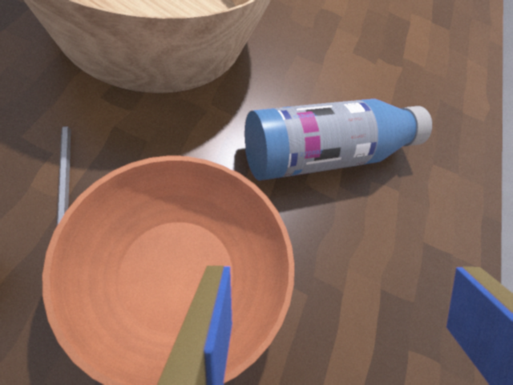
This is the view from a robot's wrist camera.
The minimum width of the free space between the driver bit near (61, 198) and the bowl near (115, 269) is 0.021 metres.
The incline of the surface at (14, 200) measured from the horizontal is 0°.
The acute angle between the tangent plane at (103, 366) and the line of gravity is 22°.
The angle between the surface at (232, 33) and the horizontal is 76°.
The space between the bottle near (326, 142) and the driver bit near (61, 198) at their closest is 0.118 metres.
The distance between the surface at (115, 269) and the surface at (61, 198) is 0.056 metres.
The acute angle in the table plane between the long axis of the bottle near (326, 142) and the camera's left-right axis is 16°.
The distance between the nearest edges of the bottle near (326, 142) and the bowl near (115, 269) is 0.018 metres.
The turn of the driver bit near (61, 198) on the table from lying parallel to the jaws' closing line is 78°.
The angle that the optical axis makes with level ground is 61°.
